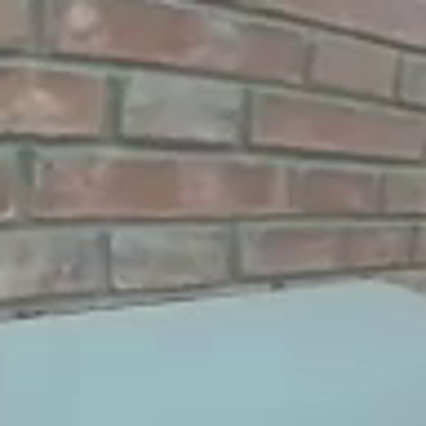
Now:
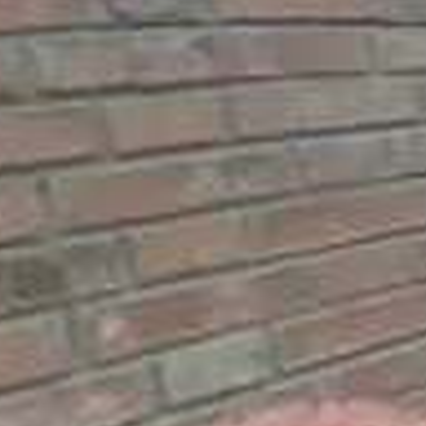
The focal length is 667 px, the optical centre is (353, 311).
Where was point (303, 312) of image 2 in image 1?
[285, 86]
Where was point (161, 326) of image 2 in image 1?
[138, 37]
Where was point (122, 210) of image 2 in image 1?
out of view
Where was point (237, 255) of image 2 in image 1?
out of view
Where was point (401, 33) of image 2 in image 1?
out of view
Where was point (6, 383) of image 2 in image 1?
out of view
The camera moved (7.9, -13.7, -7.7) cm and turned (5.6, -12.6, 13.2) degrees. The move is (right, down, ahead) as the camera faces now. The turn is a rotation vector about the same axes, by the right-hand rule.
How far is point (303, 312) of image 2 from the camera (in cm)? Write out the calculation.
Same point in image 1: (285, 86)
Lens distortion: too large to triangulate
Estimated depth ~ 65.7 cm
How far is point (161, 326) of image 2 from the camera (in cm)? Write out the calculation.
Same point in image 1: (138, 37)
Lens distortion: too large to triangulate
Estimated depth ~ 57.7 cm
